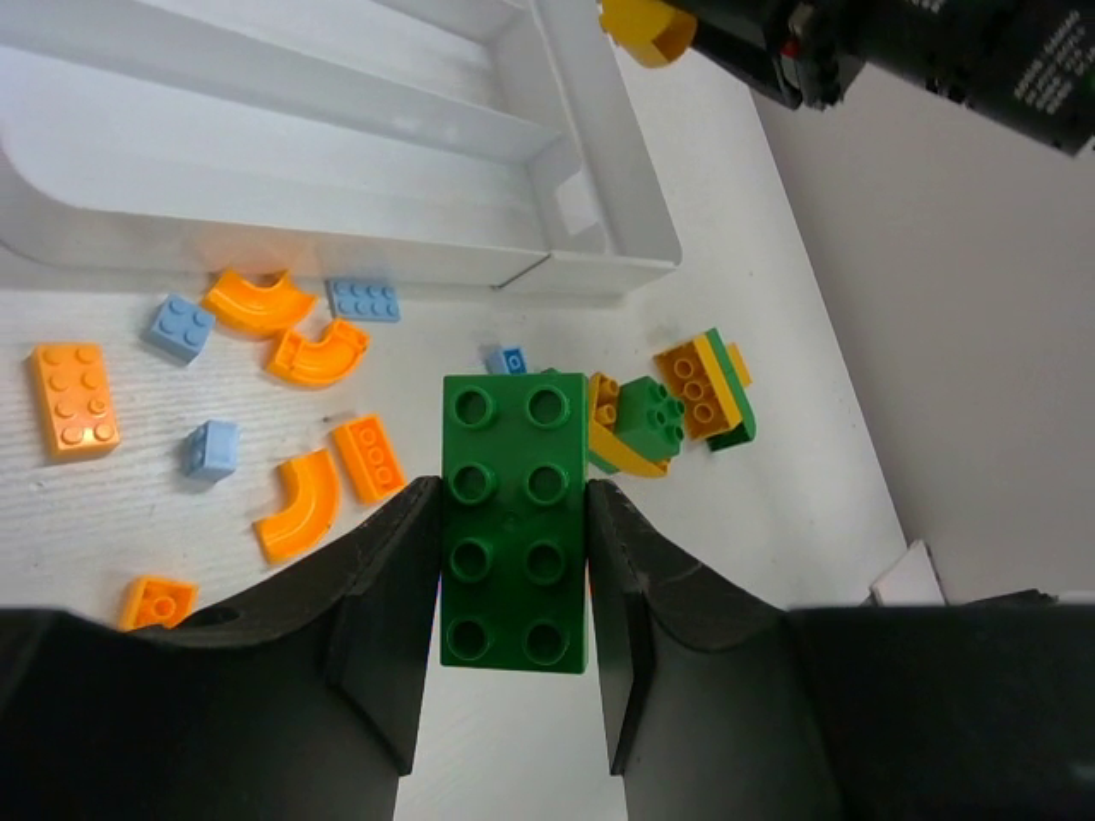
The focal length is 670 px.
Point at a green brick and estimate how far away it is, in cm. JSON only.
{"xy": [514, 548], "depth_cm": 14.0}
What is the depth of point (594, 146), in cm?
44.6
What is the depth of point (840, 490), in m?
0.62
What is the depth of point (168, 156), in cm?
23.8
